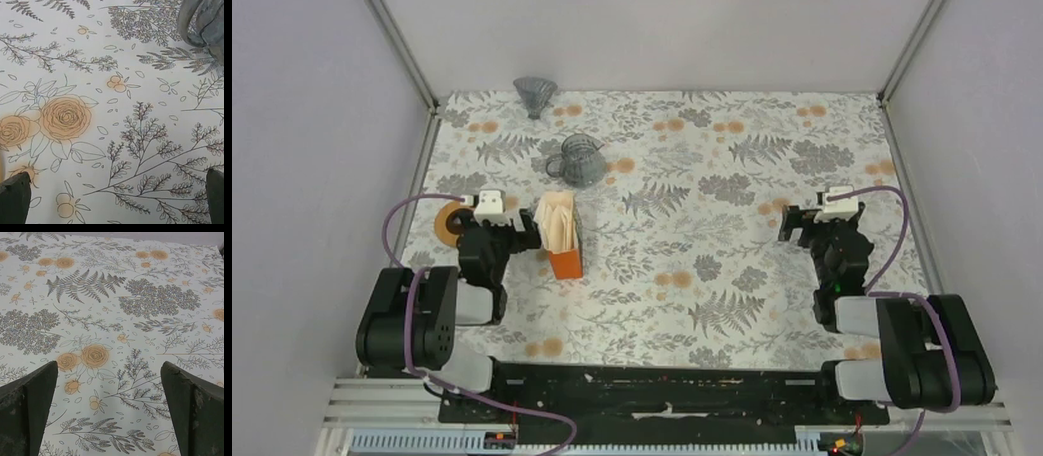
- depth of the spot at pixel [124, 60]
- approx. 10.6 inches
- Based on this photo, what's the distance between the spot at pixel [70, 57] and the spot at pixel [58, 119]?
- approx. 2.5 inches
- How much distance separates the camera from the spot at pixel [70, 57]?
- approx. 10.6 inches
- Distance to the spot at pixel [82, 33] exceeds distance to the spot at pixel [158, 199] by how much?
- approx. 3.3 inches
